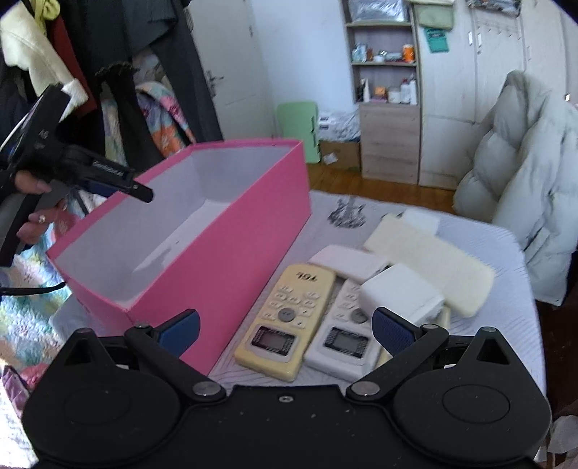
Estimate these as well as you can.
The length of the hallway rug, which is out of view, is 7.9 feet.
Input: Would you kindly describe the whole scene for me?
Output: A pale table holds a large open box with pink sides and a white interior, next to several peach, white and cream items, some with buttons and small screens. Black gripper parts reach in at the bottom, and another black mechanical device is visible at the left. Behind the table are hanging clothes, white doors, and a cabinet with shelves above it.
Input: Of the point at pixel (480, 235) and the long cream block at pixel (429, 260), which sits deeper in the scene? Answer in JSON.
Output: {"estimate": "point at pixel (480, 235)"}
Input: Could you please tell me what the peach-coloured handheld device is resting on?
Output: The peach-coloured device is resting on the pale table.
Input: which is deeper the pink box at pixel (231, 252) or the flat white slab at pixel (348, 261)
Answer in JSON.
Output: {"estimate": "flat white slab"}
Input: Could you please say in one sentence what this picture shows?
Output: It shows black gripper parts in front of a table with a pink-sided open box and several pale devices and blocks, in a room with clothes hanging at the sides.
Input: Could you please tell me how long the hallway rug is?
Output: 7.9 feet
